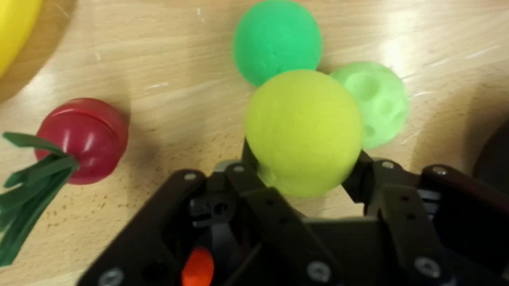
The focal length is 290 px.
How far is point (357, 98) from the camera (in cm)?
19.2
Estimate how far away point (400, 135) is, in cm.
26.8
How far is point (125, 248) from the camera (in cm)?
8.1
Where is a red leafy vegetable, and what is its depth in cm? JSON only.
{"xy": [85, 139], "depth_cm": 17.5}
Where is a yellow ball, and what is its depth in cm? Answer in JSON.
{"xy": [304, 127], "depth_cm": 12.9}
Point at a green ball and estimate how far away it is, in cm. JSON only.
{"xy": [277, 42], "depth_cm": 17.5}
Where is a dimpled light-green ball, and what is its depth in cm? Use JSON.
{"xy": [375, 103], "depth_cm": 18.8}
